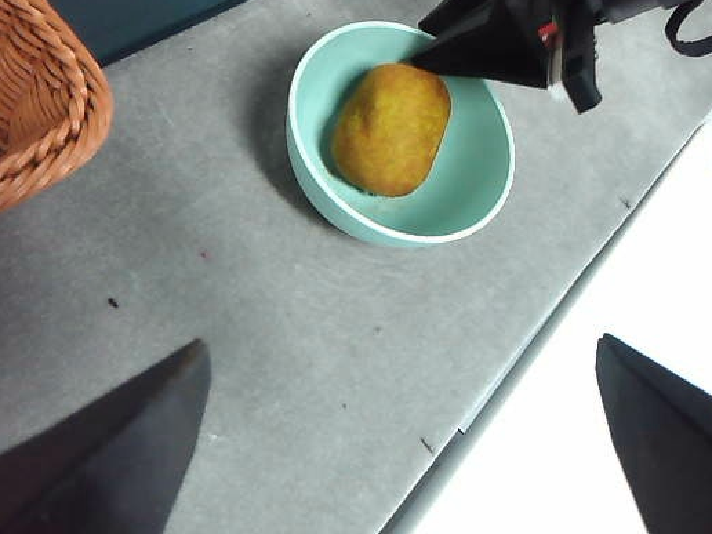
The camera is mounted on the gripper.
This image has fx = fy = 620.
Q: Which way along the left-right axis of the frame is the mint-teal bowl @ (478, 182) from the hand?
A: Right
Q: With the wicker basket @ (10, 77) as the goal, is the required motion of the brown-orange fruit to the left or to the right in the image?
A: Left
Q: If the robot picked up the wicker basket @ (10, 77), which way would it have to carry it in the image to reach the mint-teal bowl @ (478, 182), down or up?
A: Down
